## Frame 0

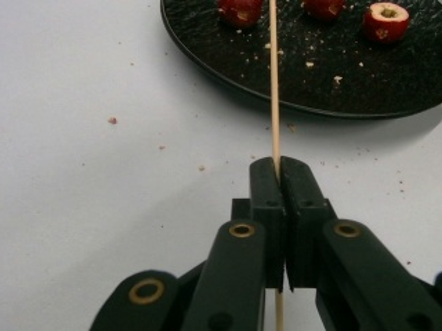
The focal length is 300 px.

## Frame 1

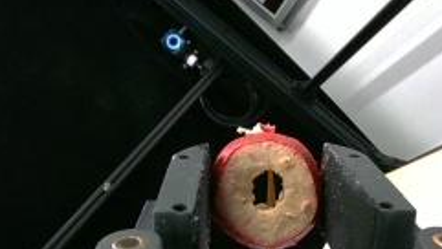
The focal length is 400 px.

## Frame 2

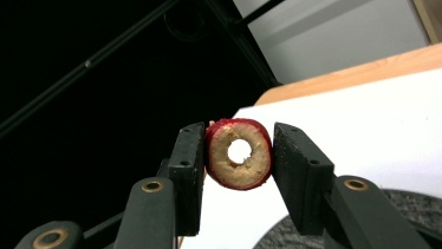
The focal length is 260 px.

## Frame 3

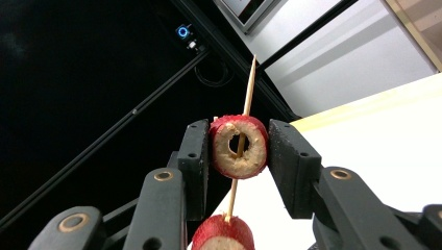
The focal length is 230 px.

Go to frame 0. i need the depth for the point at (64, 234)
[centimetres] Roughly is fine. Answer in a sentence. I'd say 13cm.
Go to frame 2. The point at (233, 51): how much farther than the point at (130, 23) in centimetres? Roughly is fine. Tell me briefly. Estimated 24cm.
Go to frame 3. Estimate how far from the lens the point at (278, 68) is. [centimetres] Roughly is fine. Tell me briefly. About 177cm.
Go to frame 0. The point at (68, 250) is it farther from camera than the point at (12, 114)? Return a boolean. false
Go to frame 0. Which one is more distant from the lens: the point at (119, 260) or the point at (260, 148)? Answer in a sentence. My answer is the point at (260, 148).
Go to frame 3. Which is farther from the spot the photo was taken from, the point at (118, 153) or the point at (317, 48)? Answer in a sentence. My answer is the point at (317, 48).
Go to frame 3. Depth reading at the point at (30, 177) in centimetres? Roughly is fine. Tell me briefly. About 104cm from the camera.
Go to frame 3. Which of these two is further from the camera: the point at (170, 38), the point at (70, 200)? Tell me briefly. Farther: the point at (170, 38)
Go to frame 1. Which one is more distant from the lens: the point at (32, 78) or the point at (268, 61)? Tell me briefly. The point at (268, 61).
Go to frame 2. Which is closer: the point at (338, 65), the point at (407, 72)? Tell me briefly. The point at (407, 72), it seems.
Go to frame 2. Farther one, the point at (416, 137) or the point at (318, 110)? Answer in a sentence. The point at (318, 110) is deeper.
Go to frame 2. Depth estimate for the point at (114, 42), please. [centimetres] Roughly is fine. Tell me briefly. Roughly 123cm.
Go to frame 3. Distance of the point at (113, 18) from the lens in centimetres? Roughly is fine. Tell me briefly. Looks like 131cm.
